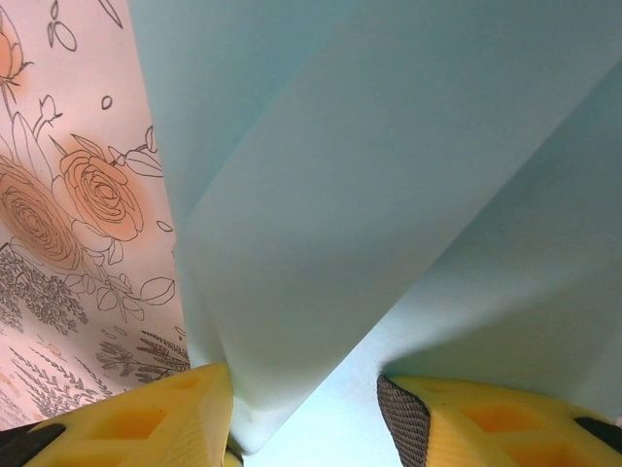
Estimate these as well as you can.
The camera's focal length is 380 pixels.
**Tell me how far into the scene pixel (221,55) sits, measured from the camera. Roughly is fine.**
6cm

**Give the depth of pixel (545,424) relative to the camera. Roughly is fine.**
6cm

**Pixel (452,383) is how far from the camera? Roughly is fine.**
8cm

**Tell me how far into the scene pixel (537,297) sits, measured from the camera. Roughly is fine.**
6cm

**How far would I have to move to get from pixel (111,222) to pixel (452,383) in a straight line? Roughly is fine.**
9cm

